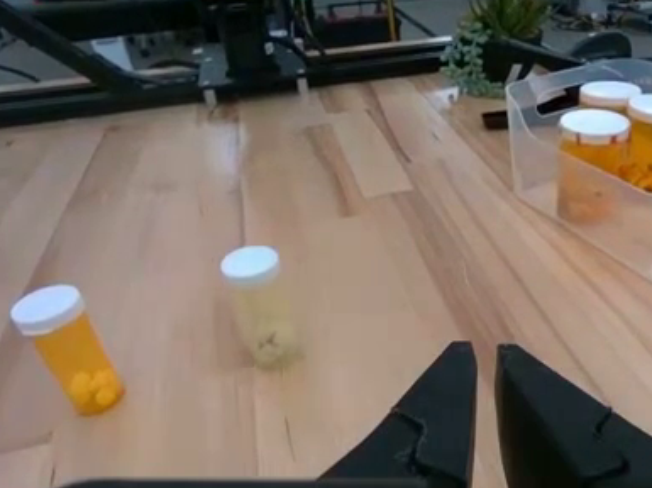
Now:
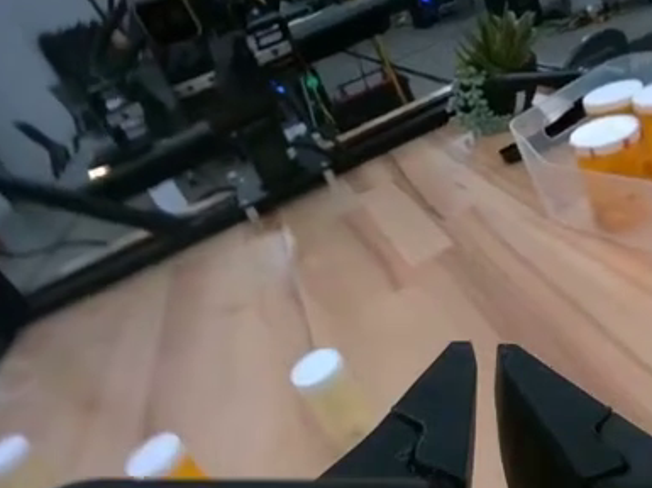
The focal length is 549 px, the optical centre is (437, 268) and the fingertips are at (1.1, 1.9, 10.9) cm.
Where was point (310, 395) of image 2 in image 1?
[237, 288]
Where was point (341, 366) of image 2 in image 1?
[276, 270]
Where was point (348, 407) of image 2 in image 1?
[270, 315]
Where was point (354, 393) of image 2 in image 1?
[280, 303]
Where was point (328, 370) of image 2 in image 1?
[262, 270]
